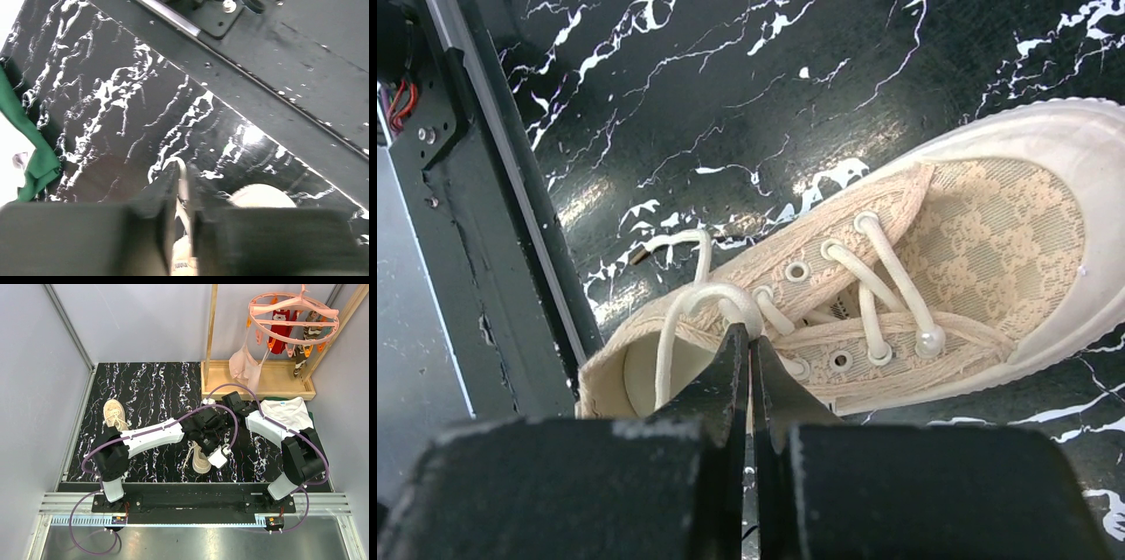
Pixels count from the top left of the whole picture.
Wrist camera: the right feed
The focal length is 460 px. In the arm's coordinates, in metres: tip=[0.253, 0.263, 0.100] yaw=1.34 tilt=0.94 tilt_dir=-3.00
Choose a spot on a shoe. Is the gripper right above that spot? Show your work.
Shoe: pixel (985, 246)
Where the gripper would land: (833, 320)
Error right in the image ≈ 0.069 m
Error up in the image ≈ 0.032 m
Image right, in the arm's axes = (cos(yaw), sin(yaw)) = (cos(1.34), sin(1.34)) = (0.229, 0.973)
Image up, in the arm's axes = (-sin(yaw), cos(yaw)) = (-0.973, 0.229)
Move = error right × image right + error up × image up = 0.069 × (0.229, 0.973) + 0.032 × (-0.973, 0.229) = (-0.015, 0.074) m
New position = tip + move = (0.253, 0.263) + (-0.015, 0.074) = (0.238, 0.337) m
Length of the move = √((-0.015)² + 0.074²) = 0.076 m
Lined up (within 0.02 m)? 0.076 ≥ 0.02, so no
